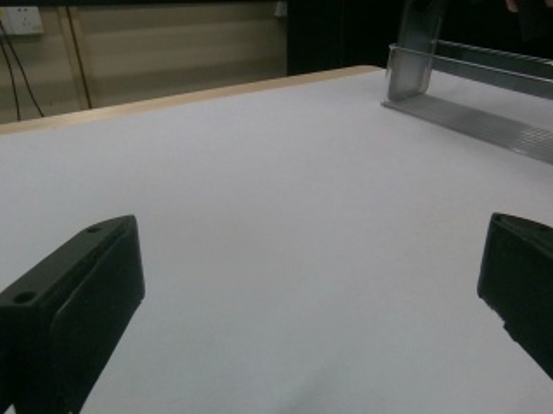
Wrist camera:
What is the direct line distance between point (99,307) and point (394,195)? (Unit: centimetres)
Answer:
Around 26.4 cm
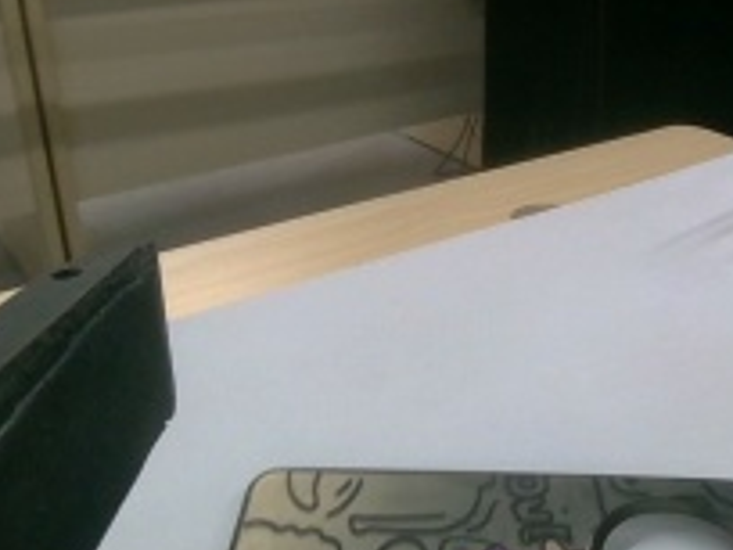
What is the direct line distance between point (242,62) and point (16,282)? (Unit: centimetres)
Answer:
Around 62.6 cm
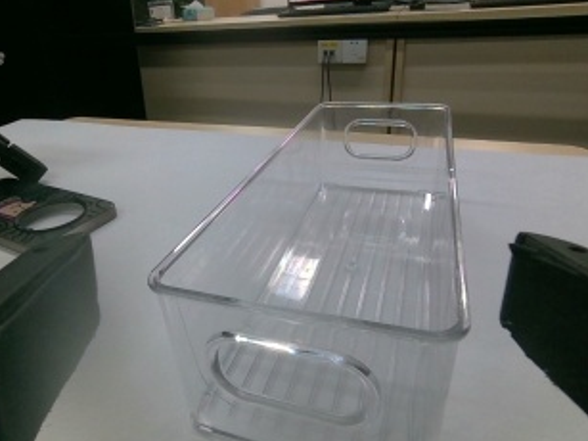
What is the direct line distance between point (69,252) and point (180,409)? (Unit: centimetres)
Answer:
Around 12.9 cm
